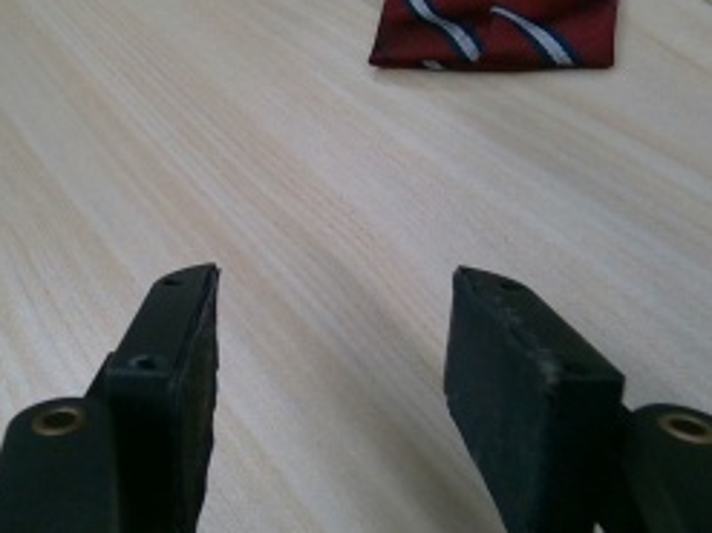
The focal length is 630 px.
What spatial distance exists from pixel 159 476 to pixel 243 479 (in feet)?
0.264

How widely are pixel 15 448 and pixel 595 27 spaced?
17.1 centimetres

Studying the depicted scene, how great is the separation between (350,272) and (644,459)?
103 millimetres

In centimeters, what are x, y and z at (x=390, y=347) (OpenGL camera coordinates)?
(0.8, -2.0, -15.4)

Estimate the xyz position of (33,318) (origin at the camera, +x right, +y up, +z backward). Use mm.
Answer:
(-95, -15, -173)

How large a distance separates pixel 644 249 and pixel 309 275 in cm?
7.9

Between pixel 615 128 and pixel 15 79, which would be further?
pixel 15 79

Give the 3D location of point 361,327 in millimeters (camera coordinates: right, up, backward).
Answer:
(1, -15, -157)

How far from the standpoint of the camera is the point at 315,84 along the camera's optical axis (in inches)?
7.41

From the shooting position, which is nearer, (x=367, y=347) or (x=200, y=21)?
(x=367, y=347)

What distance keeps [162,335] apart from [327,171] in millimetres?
106

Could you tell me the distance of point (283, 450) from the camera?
0.148 meters

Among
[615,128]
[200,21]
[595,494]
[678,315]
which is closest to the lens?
[595,494]

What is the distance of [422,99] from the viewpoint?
0.589 ft

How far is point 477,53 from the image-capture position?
175mm

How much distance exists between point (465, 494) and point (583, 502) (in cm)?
6.7

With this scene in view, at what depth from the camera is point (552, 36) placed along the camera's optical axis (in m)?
0.173

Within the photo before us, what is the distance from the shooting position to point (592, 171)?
16.3 cm

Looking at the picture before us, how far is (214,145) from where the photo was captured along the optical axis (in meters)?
0.186

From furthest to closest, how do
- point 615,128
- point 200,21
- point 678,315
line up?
1. point 200,21
2. point 615,128
3. point 678,315

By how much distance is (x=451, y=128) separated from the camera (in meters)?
0.174

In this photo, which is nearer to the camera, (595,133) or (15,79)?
(595,133)

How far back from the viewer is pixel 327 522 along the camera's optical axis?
140 millimetres
